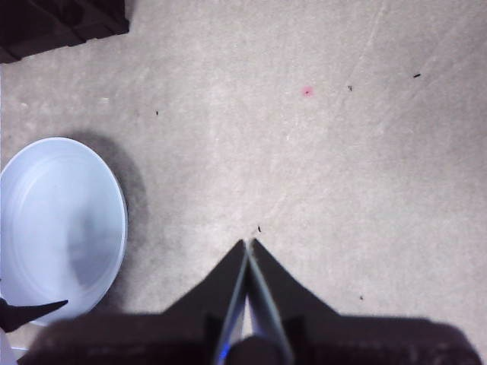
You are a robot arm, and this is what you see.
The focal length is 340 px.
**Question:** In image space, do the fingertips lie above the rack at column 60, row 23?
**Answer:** No.

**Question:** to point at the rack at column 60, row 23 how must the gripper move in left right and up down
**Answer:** The offset is 202 mm left and 97 mm up.

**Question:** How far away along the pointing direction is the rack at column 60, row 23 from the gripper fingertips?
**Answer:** Approx. 290 mm.

